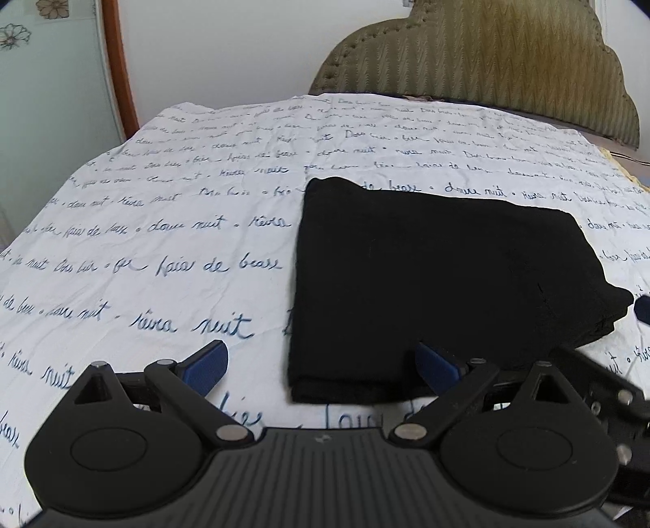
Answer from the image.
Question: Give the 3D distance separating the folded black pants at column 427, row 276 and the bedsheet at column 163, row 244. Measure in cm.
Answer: Approximately 24.5 cm.

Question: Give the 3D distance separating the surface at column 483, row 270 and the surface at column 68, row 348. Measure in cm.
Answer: Approximately 33.1 cm.

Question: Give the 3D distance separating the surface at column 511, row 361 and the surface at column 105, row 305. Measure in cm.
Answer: Approximately 30.8 cm.

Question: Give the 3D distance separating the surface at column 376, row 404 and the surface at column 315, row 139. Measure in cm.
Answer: Approximately 42.8 cm.

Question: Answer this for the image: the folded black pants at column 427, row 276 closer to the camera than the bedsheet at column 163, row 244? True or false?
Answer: True.

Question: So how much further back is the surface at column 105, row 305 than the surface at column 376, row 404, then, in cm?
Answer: Approximately 5.6 cm.

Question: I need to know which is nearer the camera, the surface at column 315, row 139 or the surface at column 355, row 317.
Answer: The surface at column 355, row 317.

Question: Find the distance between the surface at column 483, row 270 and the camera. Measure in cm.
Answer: Approximately 20.3 cm.

